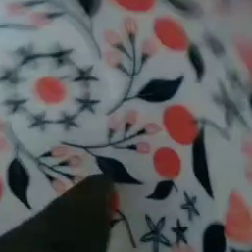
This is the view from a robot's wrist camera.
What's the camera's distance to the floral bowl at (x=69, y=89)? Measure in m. 0.092
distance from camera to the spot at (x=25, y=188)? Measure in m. 0.095
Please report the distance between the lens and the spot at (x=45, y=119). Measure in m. 0.095
